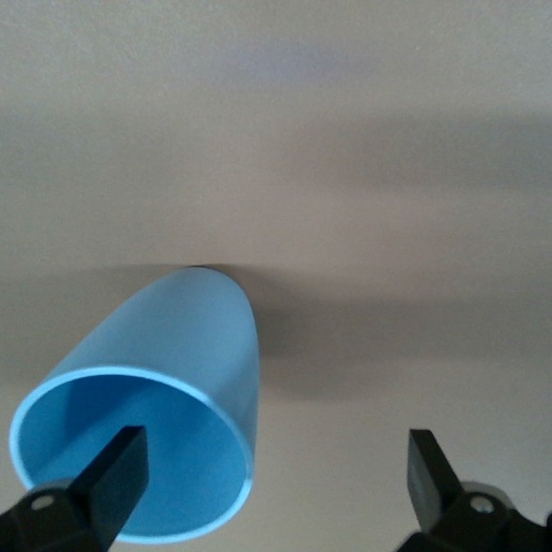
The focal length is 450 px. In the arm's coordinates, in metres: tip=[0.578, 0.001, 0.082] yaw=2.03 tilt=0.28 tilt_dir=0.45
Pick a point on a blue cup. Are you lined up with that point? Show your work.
Blue cup: pixel (168, 365)
Spot straight below the gripper: (289, 325)
Gap right in the picture ≈ -0.031 m
Gap up in the picture ≈ 0.042 m (measured parallel to the ground, though from here the point appears below the landing spot)
Picture right, in the arm's axes = (cos(yaw), sin(yaw)) = (cos(2.03), sin(2.03)) = (-0.443, 0.896)
Picture up, in the arm's axes = (-sin(yaw), cos(yaw)) = (-0.896, -0.443)
Move = gap right × picture right + gap up × picture up = -0.031 × (-0.443, 0.896) + 0.042 × (-0.896, -0.443) = (-0.024, -0.046) m
Target = tip + move = (0.578, 0.001) + (-0.024, -0.046) = (0.554, -0.045) m
Length of the move = √((-0.024)² + (-0.046)²) = 0.052 m
Lined up (within 0.02 m)? 0.052 ≥ 0.02, so no
